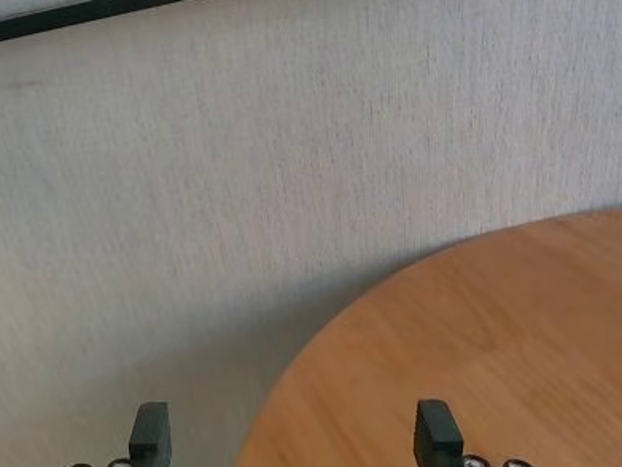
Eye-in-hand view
What's the depth of the spot at pixel 213,215 in this frame?
(A) 19.0 inches
(B) 26.9 inches
(C) 13.4 inches

(A) 19.0 inches

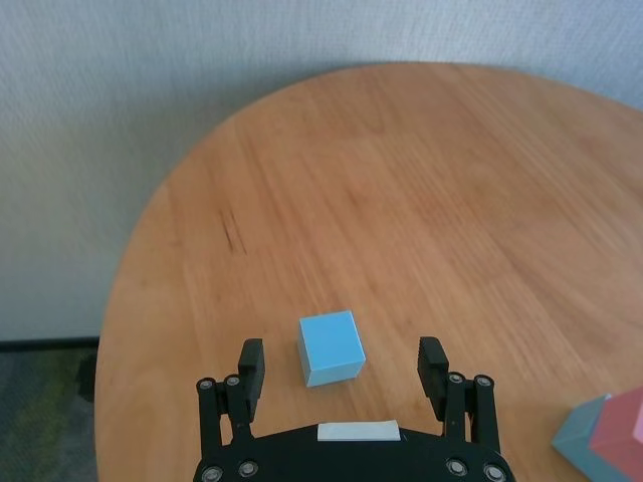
What's the depth of the spot at pixel 630,261 in this frame?
(A) 11.9 inches
(B) 8.1 inches
(C) 5.5 inches

(A) 11.9 inches

